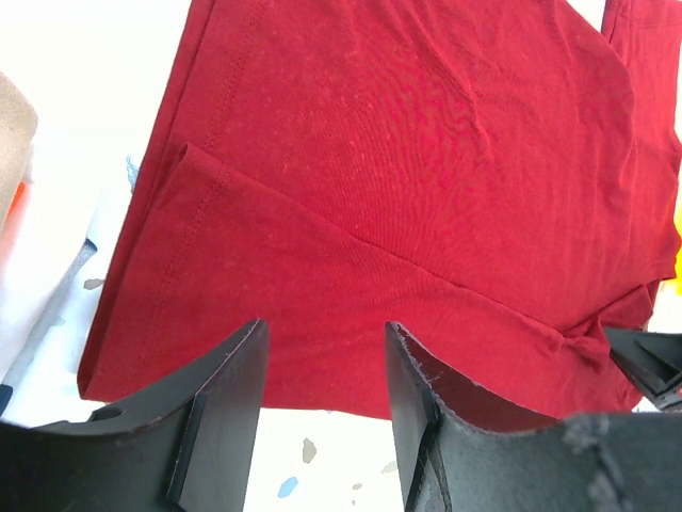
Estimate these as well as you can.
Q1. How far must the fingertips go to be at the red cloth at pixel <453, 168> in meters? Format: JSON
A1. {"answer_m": 0.208}

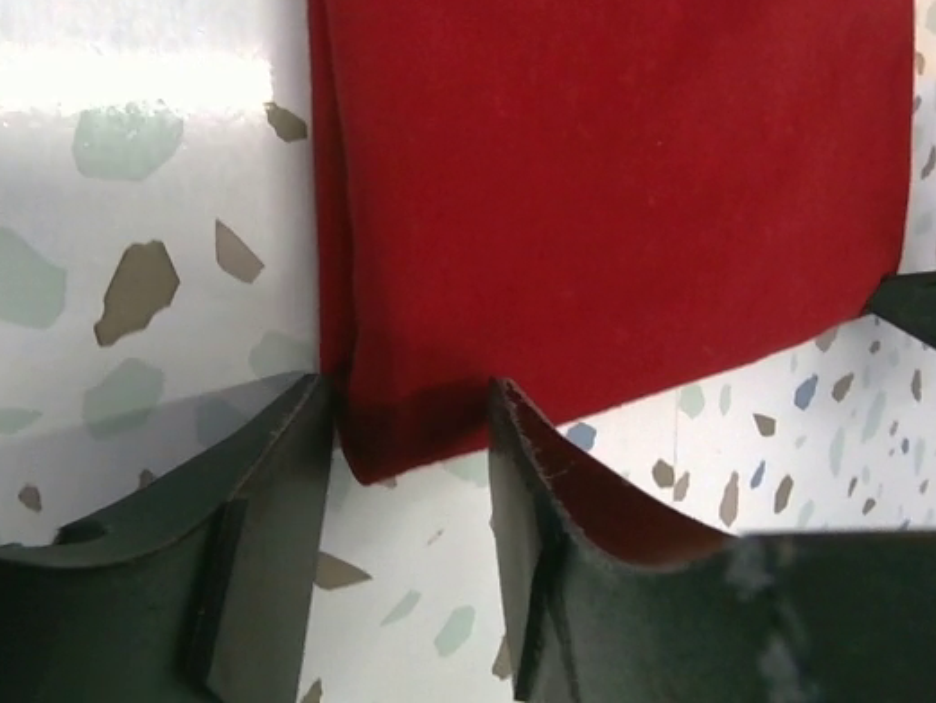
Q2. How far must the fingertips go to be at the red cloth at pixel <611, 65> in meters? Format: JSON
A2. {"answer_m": 0.097}

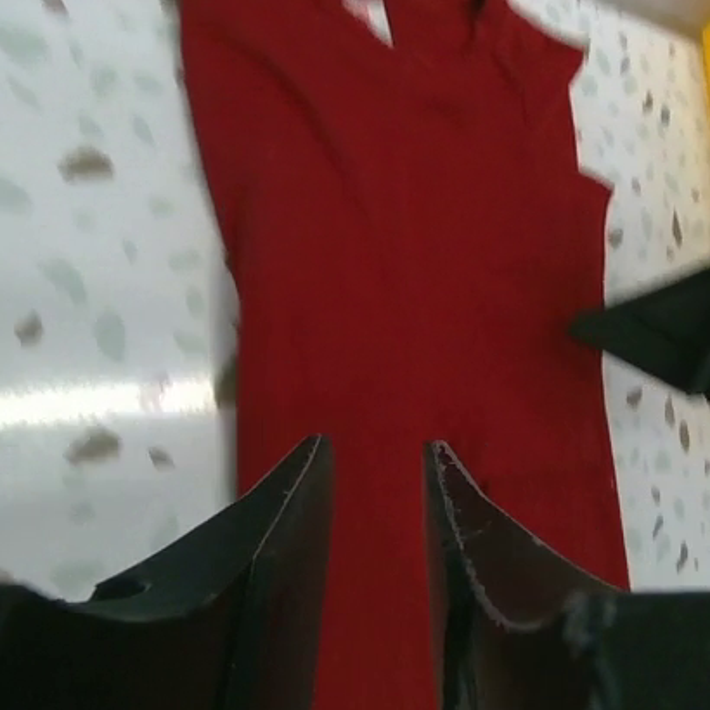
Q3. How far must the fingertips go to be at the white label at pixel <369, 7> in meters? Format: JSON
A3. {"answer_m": 0.283}

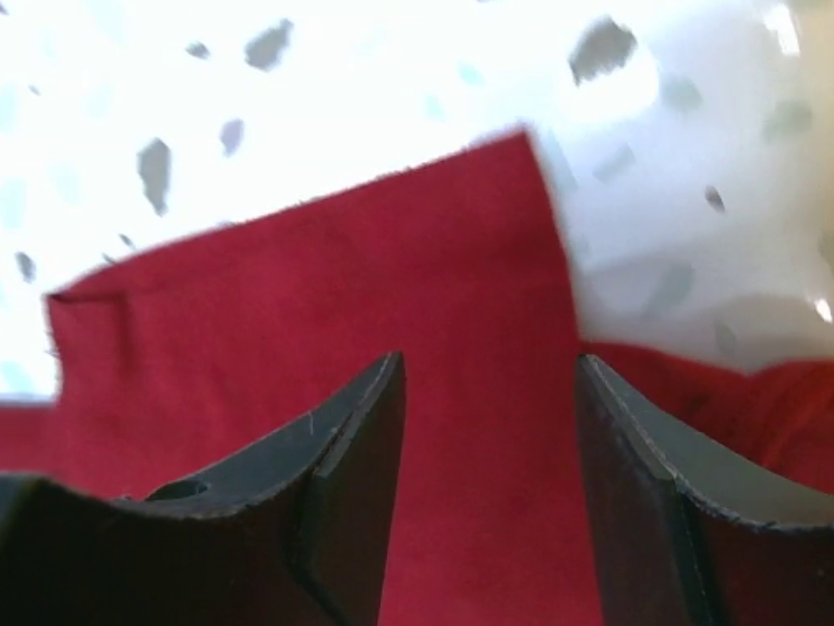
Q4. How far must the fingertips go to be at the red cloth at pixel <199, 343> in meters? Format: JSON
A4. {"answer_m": 0.113}

